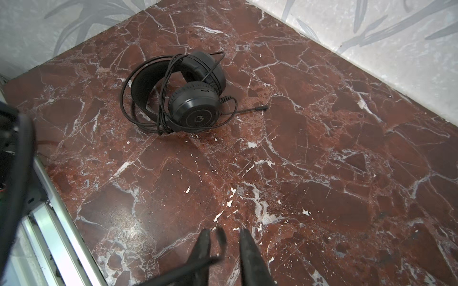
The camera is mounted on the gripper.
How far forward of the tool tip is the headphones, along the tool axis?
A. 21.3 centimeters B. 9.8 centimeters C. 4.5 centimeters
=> A. 21.3 centimeters
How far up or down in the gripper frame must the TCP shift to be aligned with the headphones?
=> 2.0 centimeters up.
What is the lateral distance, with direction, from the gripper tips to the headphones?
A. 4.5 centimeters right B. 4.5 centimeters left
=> B. 4.5 centimeters left
